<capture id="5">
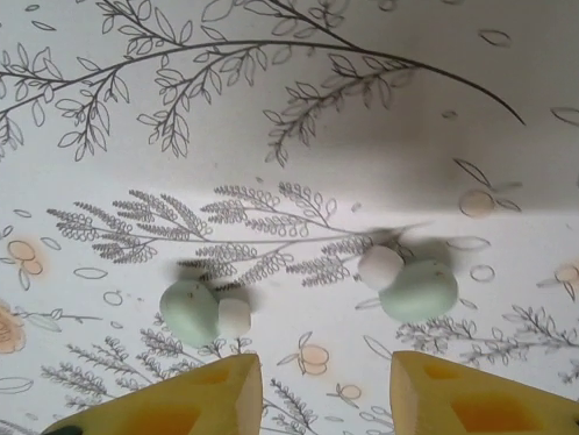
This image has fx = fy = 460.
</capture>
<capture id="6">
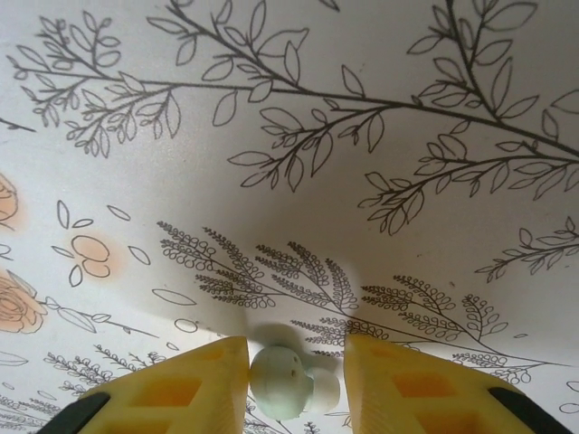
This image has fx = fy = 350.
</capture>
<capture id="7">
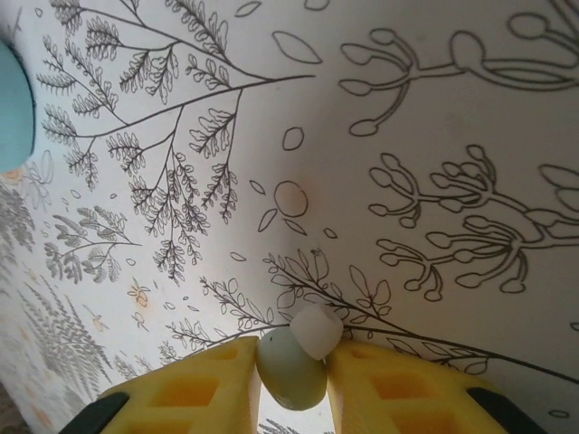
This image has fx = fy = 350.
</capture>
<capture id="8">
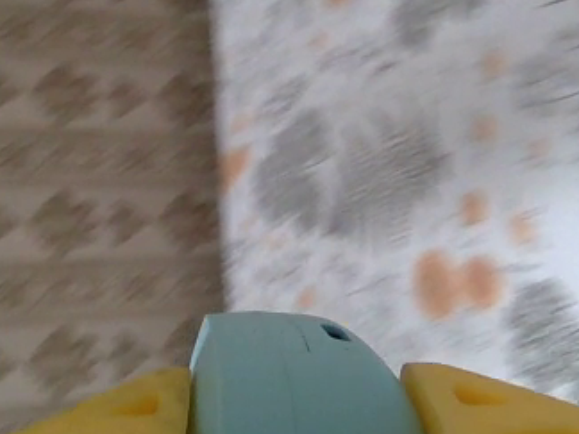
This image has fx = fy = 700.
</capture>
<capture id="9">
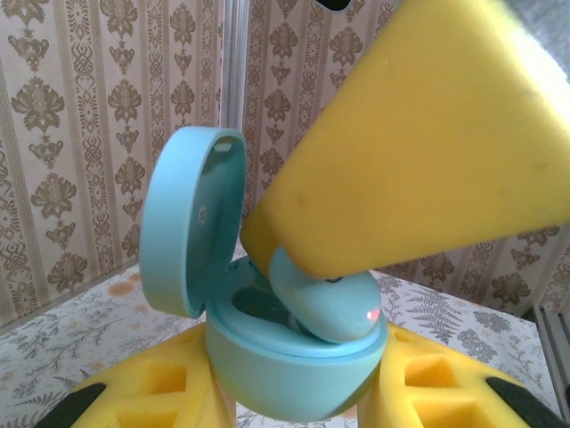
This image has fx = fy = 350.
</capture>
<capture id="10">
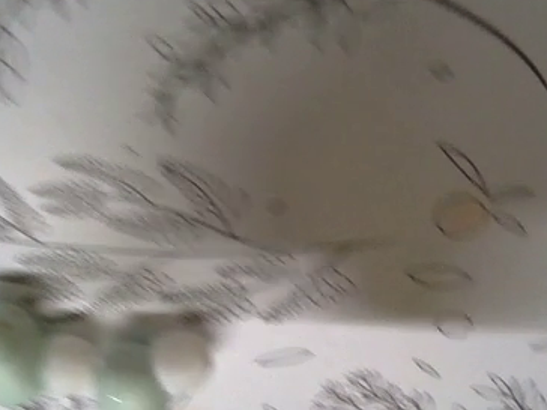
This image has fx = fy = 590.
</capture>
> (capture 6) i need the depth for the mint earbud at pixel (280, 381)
3.5 inches
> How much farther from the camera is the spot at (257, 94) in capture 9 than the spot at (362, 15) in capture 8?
13.1 inches
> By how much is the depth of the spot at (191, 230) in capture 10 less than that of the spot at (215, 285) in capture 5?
1.5 inches
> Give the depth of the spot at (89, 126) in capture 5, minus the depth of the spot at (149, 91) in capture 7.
1.3 inches
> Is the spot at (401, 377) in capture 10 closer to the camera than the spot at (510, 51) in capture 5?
No
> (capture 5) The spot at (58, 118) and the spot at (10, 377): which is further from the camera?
The spot at (10, 377)
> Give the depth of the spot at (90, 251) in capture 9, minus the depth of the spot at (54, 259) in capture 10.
19.8 inches
